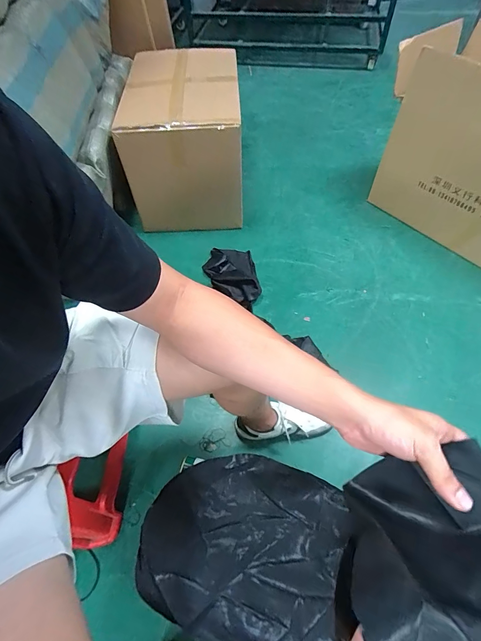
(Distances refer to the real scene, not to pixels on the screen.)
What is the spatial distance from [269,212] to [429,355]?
0.801 meters

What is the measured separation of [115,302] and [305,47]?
233.0 cm

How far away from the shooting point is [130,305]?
0.365m

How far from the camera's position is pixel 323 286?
1.154m

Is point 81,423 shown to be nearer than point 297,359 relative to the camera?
No

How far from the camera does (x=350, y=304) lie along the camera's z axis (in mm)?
1126

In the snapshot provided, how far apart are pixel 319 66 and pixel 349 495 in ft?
7.937

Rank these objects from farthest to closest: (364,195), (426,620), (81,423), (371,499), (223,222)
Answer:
(364,195) → (223,222) → (81,423) → (371,499) → (426,620)

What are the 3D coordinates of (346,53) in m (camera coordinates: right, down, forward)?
(0.630, -1.583, 1.966)

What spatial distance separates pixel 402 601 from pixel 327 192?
1427mm

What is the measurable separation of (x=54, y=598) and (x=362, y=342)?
0.943 m

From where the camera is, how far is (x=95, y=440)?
1.696ft

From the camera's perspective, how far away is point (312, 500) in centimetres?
60.1

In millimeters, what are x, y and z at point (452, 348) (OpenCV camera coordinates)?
(654, 86, 1024)

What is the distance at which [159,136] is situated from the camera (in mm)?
1022

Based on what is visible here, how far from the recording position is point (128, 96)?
3.951 feet

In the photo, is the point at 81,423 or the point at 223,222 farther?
the point at 223,222

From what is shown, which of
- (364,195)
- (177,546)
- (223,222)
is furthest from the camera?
(364,195)

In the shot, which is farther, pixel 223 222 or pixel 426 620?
pixel 223 222

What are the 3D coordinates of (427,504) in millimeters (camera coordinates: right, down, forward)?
(196, 193, 348)

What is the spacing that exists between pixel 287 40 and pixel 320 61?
0.816ft

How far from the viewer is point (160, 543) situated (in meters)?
0.565

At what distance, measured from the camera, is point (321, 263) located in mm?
1222
